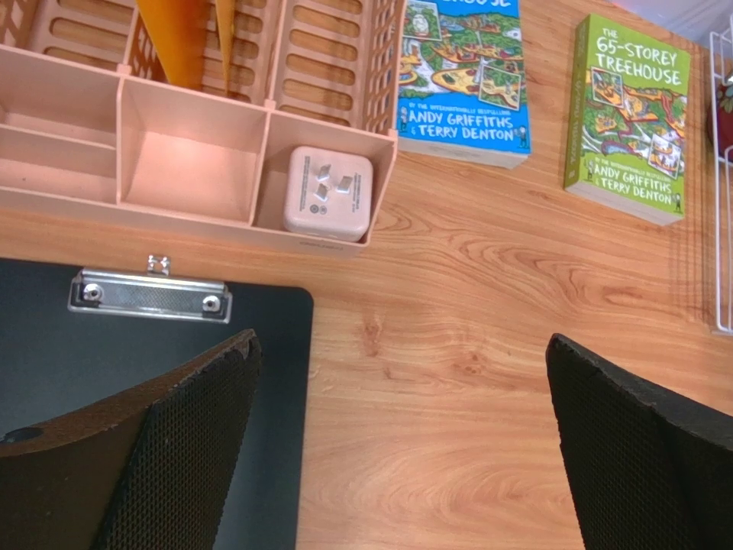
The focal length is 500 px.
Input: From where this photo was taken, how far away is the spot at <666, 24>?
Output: Somewhere near 56.8 cm.
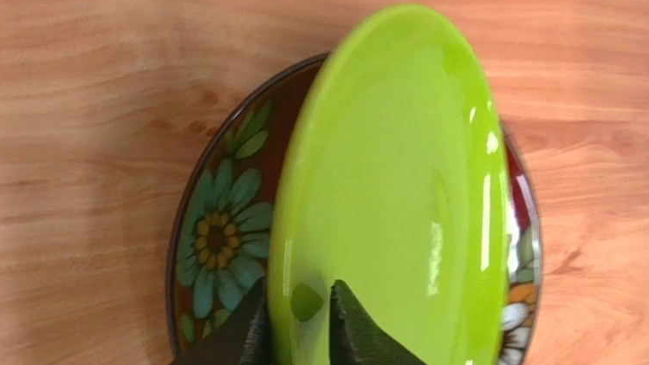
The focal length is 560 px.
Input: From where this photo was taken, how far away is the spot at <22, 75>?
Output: Somewhere near 15.9 cm.
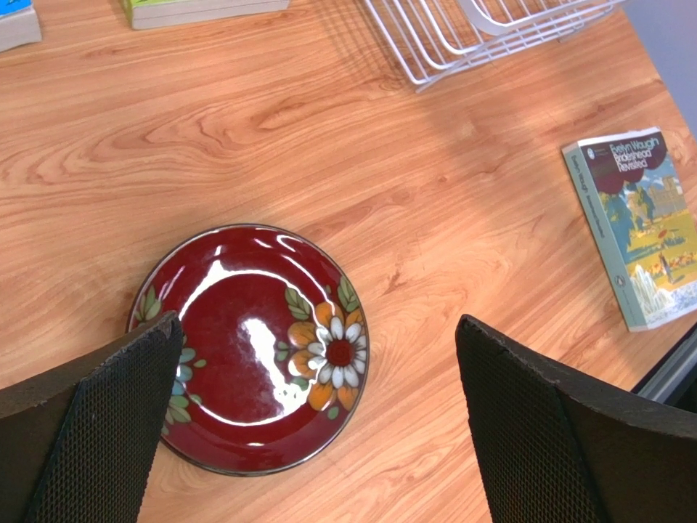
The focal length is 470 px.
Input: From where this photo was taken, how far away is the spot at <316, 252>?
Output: Somewhere near 33.1 cm.
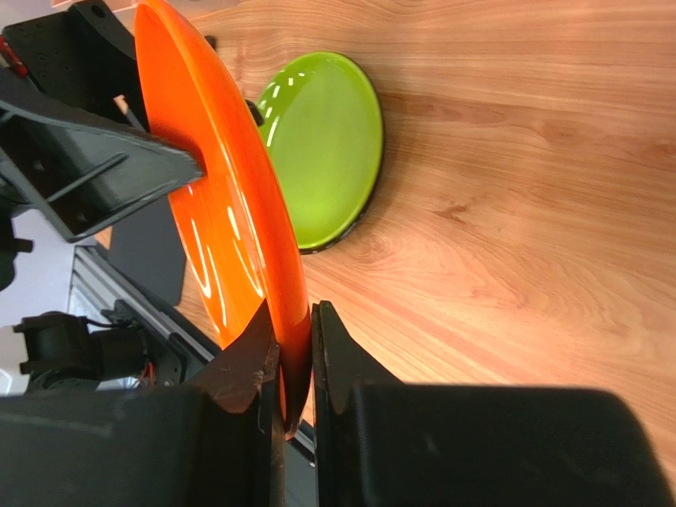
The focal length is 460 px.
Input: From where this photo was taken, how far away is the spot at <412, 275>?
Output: Somewhere near 31.8 cm.
